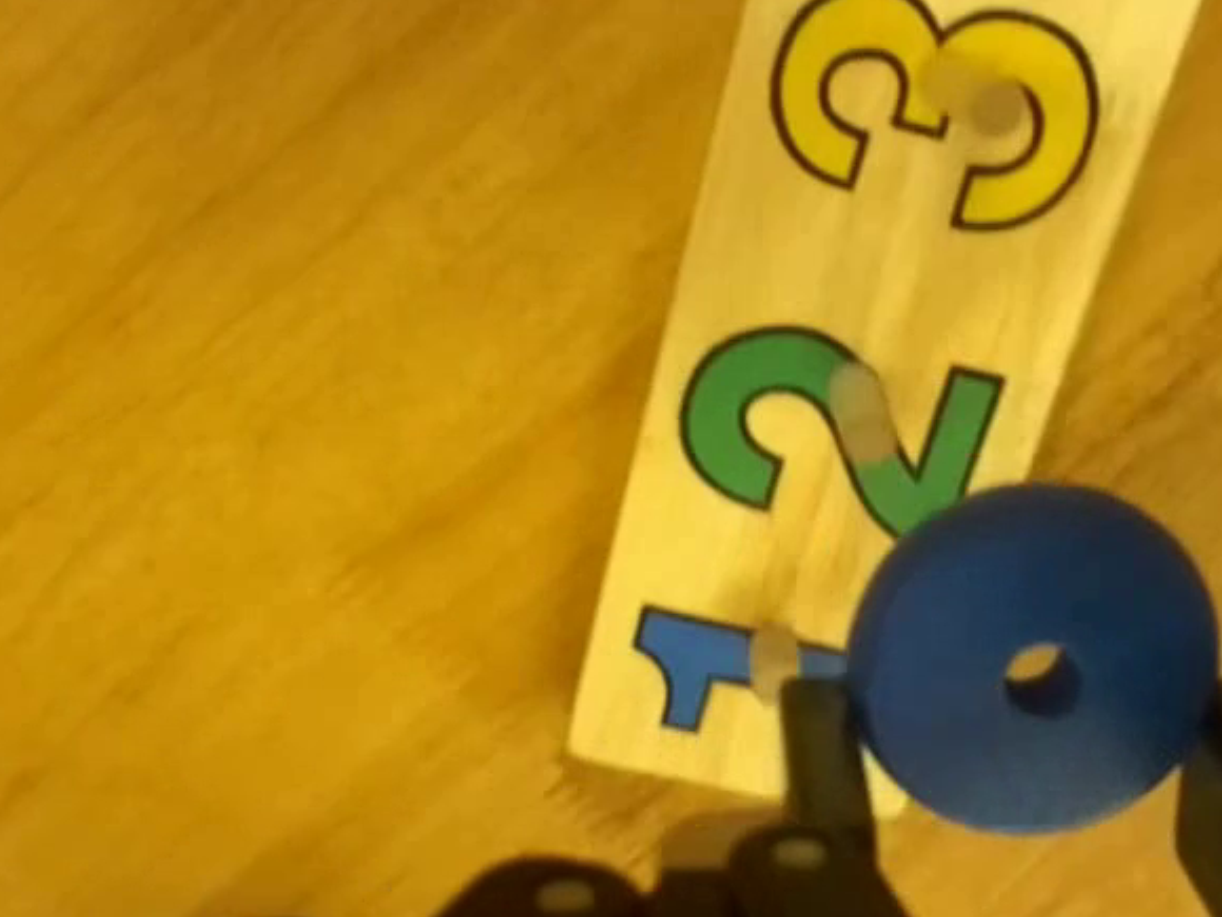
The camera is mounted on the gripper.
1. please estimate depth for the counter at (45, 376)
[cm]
around 21.6 centimetres
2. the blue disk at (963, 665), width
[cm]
around 3.9 centimetres
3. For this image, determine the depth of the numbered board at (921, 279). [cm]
around 21.4 centimetres
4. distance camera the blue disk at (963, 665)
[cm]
around 16.4 centimetres
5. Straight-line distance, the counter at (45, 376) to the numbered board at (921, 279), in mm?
around 123 millimetres
